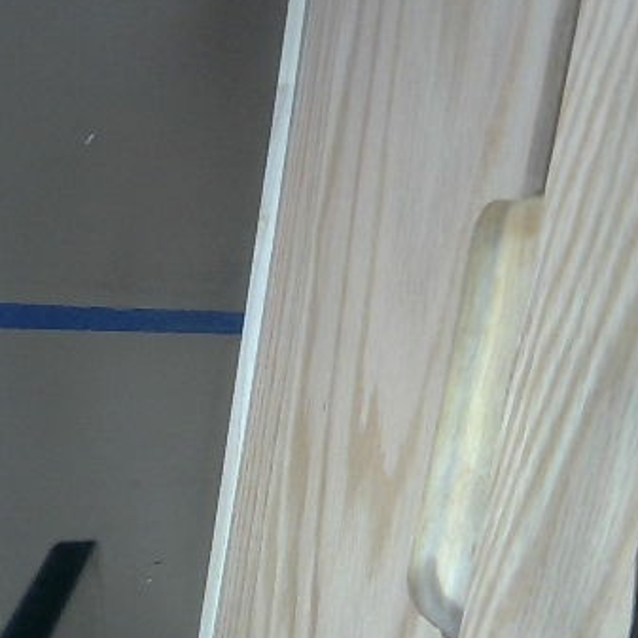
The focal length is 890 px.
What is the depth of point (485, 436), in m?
0.246
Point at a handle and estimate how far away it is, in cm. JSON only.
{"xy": [500, 269], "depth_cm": 24.4}
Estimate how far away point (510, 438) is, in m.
0.238
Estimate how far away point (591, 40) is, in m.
0.219
